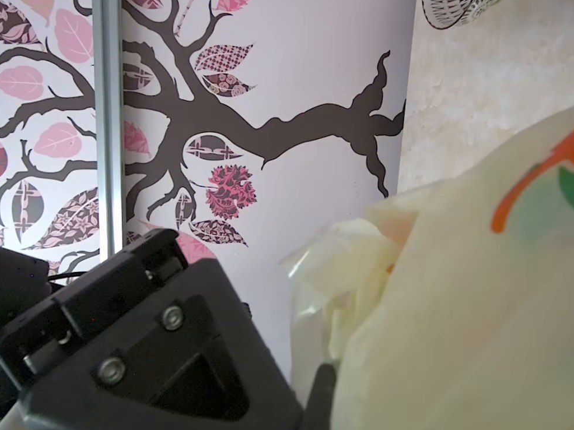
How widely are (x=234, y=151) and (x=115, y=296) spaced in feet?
1.636

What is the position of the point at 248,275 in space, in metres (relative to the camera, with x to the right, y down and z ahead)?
(-0.062, 0.093, 0.708)

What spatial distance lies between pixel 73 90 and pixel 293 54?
1.022 feet

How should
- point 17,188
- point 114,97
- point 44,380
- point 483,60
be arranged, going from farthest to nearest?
1. point 17,188
2. point 114,97
3. point 483,60
4. point 44,380

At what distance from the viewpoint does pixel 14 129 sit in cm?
56.9

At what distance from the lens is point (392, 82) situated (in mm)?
644

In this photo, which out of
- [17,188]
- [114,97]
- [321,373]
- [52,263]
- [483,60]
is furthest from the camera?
[52,263]

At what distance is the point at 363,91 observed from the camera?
2.101 ft

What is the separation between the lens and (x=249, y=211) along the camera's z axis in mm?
672

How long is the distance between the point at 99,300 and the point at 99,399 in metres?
0.036

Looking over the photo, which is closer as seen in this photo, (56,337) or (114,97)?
(56,337)

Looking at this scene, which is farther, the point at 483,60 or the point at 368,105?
the point at 368,105

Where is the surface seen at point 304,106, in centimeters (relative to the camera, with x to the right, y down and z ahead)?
(3.1, -16.9, 63.2)

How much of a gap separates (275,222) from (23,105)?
0.383 m

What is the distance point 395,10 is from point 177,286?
613mm

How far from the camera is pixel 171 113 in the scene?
0.600 meters

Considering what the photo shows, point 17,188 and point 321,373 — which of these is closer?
point 321,373

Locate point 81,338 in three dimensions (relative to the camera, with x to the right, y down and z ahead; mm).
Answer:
(-68, 37, 149)

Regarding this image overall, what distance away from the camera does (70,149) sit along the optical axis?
0.589 meters

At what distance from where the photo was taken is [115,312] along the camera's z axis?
152 mm

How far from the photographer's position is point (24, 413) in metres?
0.129

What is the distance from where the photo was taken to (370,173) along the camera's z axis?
0.690m

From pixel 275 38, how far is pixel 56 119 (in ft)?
1.058
